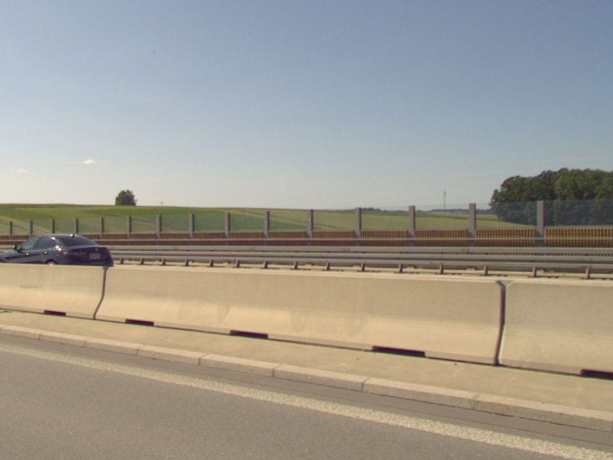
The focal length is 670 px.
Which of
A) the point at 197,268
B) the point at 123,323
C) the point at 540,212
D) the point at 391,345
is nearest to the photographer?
the point at 391,345

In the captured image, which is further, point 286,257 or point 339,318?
point 286,257

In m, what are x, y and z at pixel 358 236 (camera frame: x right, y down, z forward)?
(1.75, 0.21, 24.52)

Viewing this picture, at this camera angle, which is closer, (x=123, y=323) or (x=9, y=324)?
(x=123, y=323)

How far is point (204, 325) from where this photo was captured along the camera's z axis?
8.91 metres

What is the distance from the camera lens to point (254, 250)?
26.6 metres

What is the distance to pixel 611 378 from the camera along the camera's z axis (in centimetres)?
637

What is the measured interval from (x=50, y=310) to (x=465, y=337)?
6.83 m

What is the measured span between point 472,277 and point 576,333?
1593 cm

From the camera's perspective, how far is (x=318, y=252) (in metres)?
25.2

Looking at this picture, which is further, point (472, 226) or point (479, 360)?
point (472, 226)

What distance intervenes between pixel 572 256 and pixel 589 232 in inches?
31.3

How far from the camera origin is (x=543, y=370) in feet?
21.9

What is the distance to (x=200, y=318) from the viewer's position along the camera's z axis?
9.03 meters

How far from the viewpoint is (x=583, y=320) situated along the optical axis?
263 inches

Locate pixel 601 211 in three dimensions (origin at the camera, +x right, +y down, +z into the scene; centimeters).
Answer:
(818, -52, 2063)

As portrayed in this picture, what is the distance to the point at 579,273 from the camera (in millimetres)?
19419

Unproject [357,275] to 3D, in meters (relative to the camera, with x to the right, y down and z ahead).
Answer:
(1.73, 1.55, 24.47)

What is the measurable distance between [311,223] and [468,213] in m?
5.79

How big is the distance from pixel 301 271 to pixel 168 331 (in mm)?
14849

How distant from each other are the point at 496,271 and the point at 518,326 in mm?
13957

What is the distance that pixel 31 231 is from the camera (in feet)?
115

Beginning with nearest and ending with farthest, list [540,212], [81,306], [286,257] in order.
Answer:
[81,306]
[540,212]
[286,257]
